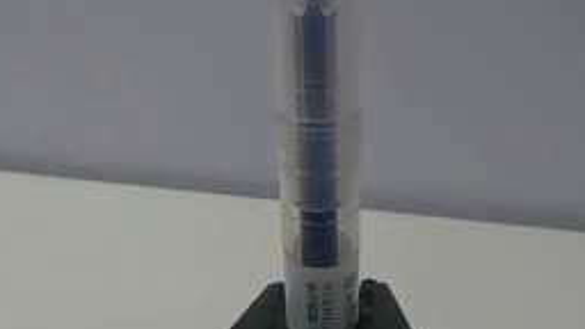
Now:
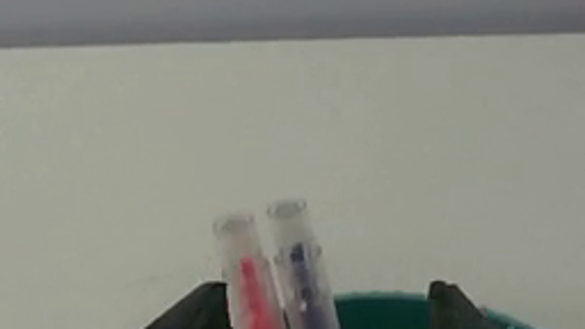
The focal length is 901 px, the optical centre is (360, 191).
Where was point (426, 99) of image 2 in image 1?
[573, 285]
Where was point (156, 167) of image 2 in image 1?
hidden
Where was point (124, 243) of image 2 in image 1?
out of view
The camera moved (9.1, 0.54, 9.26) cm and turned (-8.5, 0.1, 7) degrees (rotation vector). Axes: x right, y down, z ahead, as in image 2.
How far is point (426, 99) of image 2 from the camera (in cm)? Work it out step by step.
Same point in image 1: (573, 285)
Lens distortion: small
With the camera's turn undone = (573, 285) rotated by (8.5, -0.1, -7) degrees = (573, 125)
Parallax in x = 573 − 426 = 147 px
Pixels from centre = 573 − 360 = 213 px
Depth = (focal length × move right − pixels from centre × move ahead) / parallax = (901 × 9.1 − 213 × 9.26) / 147 = (8199.1 − 1972.38) / 147 = 6226.72 / 147 = 42.4 cm
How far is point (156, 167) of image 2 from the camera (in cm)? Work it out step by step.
Same point in image 1: hidden, so can't triangulate
Estimated depth ≈ 41.1 cm
